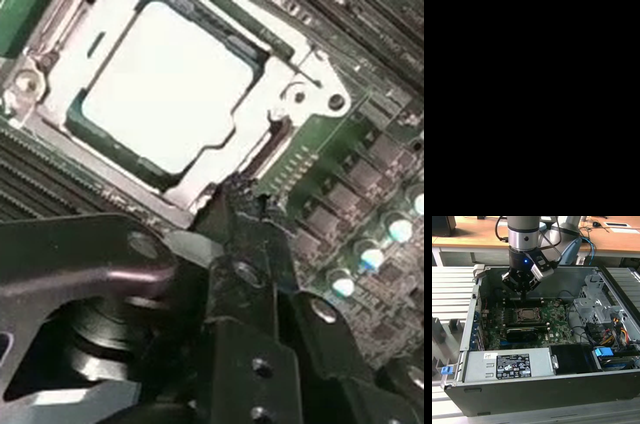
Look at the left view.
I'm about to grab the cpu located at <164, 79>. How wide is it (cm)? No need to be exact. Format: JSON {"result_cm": 4}
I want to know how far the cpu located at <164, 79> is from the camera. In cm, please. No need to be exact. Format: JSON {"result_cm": 21}
